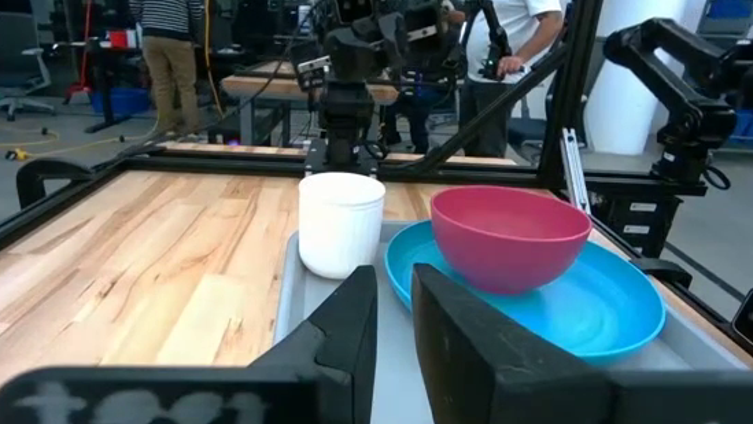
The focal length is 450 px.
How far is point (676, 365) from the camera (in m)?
0.365
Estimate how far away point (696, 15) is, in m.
3.585
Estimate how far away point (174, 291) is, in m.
0.426
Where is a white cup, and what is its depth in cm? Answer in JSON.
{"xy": [325, 235], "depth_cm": 43.2}
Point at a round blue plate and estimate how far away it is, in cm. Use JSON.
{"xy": [597, 312], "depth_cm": 41.1}
